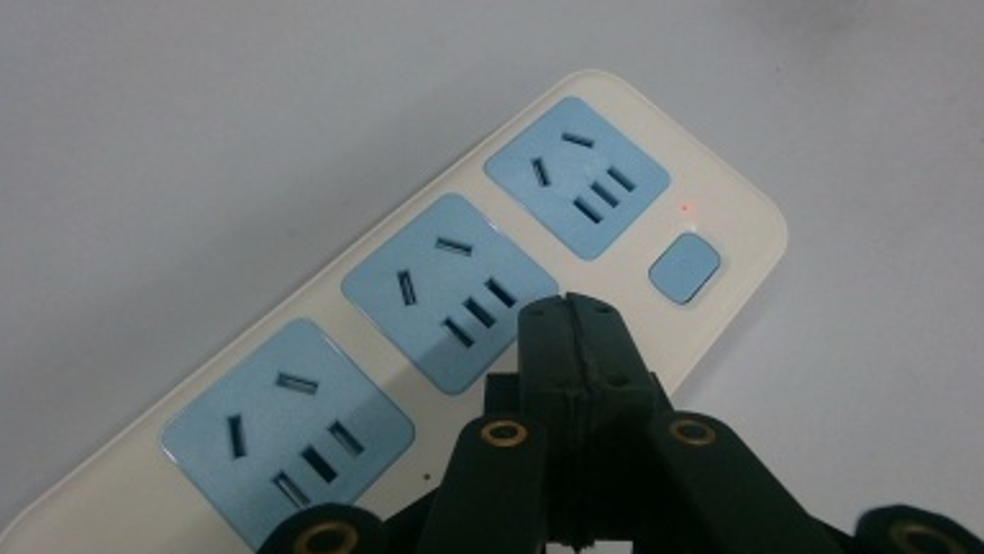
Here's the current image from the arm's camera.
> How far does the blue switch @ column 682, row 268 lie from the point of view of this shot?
5.0 inches
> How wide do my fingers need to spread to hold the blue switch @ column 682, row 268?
0.5 inches
